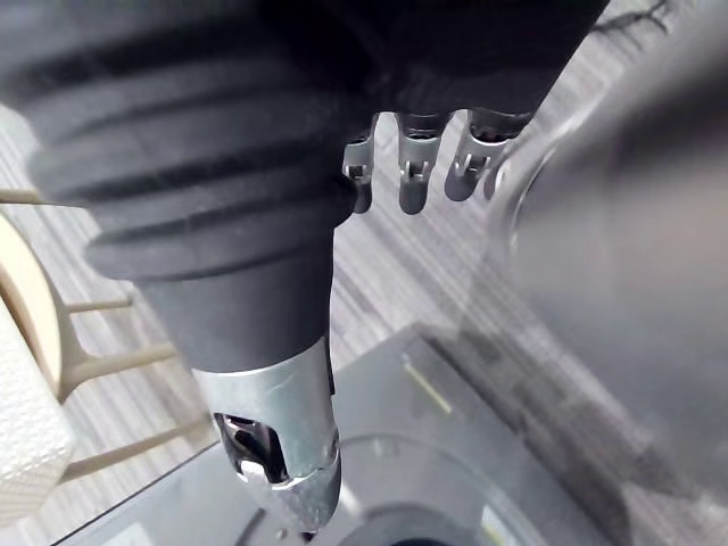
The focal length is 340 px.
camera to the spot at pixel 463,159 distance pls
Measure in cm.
approx. 15.5cm
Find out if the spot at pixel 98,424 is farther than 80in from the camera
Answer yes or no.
no
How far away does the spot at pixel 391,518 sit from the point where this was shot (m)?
approx. 0.309m
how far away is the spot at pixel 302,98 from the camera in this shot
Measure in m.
approx. 0.050m
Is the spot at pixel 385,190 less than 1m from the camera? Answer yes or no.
yes
